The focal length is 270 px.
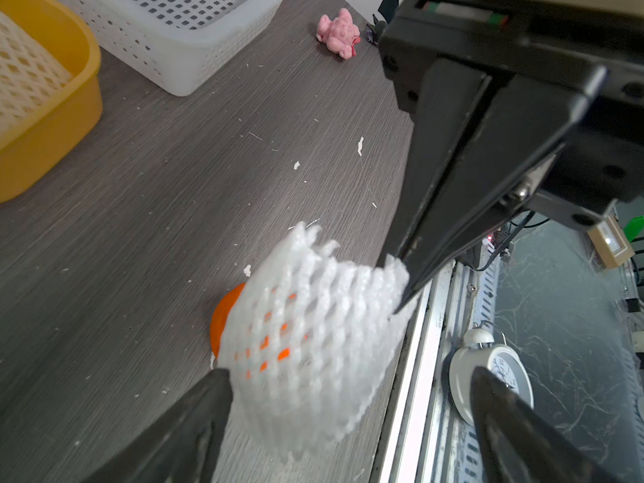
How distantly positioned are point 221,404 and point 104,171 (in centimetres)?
25.1

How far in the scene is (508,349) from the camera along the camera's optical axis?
29.7 cm

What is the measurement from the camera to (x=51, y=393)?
0.653 feet

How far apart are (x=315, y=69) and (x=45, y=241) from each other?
0.37 metres

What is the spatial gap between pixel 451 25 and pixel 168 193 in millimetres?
264

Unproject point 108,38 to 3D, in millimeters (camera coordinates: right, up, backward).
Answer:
(-195, 174, -259)

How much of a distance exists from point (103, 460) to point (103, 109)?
0.893ft

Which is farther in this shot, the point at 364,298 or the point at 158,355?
the point at 158,355

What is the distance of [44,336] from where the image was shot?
20.7cm

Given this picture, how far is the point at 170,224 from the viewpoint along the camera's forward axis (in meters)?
0.26

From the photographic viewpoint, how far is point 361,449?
0.26 metres

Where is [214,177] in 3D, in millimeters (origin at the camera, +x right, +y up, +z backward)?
(-111, 63, -291)

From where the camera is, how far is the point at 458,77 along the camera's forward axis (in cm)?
8.1

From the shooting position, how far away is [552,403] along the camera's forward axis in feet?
1.20

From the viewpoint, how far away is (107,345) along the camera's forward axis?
8.55 inches

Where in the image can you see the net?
(318,335)

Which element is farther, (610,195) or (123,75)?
(123,75)
